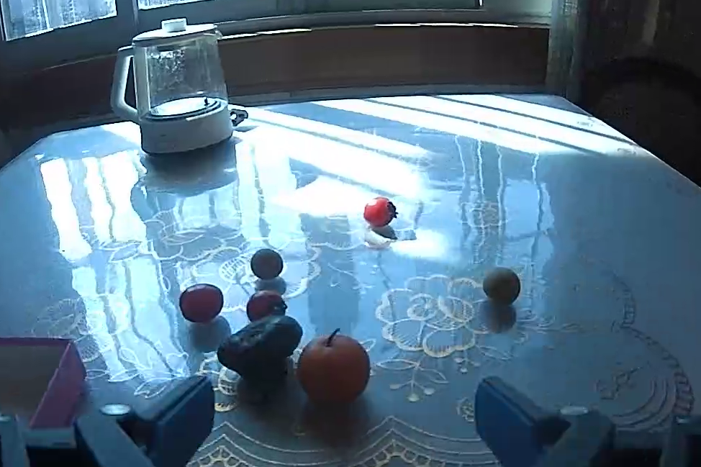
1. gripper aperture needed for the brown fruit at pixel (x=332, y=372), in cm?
Measured across, the brown fruit at pixel (x=332, y=372) comes to 3.8 cm.
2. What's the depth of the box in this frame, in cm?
The box sits 29.4 cm from the camera.
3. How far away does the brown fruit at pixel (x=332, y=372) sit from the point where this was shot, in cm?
The brown fruit at pixel (x=332, y=372) sits 26.8 cm from the camera.
